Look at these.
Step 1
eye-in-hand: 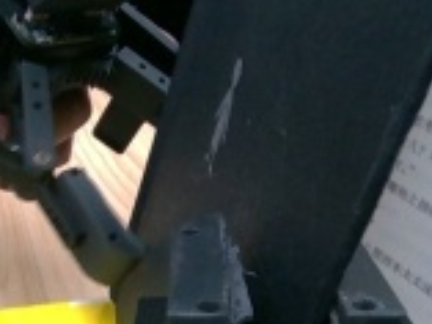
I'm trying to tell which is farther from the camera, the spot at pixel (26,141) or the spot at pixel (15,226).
spot at pixel (15,226)

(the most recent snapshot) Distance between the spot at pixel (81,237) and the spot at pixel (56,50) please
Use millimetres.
75

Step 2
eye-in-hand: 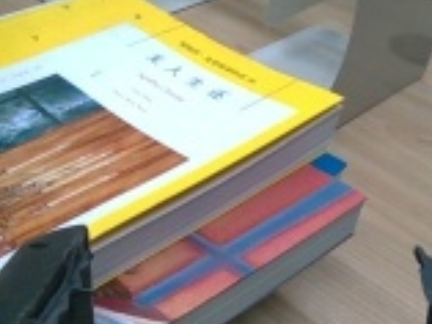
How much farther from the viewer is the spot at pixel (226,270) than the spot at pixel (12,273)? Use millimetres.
97

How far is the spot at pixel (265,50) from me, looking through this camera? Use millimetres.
397

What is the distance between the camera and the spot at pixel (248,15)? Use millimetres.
438

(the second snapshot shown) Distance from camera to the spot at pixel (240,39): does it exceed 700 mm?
no

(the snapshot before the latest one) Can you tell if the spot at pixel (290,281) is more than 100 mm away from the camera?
no

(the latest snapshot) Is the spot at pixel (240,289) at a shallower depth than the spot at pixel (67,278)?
no

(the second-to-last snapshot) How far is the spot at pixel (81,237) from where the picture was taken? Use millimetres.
206

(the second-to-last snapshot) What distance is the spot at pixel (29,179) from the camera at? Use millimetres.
215

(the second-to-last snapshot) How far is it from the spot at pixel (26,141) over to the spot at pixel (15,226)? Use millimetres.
178

